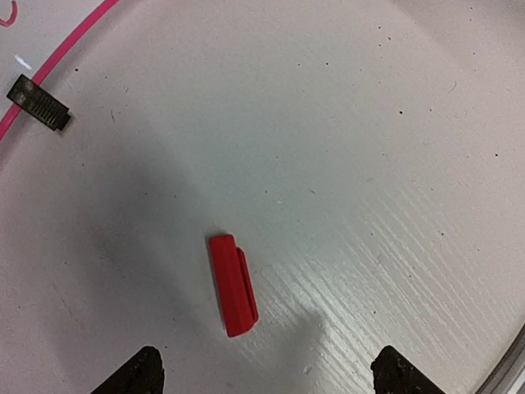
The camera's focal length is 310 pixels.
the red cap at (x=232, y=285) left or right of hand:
left
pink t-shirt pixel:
not visible
